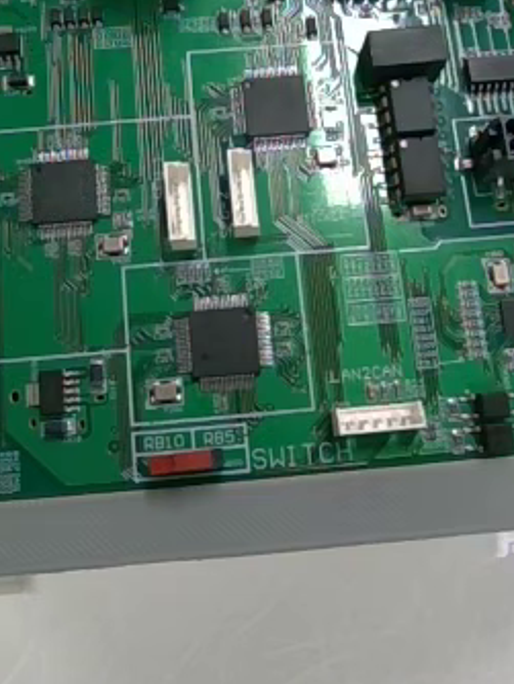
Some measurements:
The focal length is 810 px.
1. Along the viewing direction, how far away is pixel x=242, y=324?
11.6 cm
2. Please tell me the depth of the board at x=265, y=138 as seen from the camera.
12.0 cm
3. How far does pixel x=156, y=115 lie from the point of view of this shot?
12.0 cm
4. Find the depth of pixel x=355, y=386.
11.7 cm
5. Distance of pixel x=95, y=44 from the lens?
12.1 cm
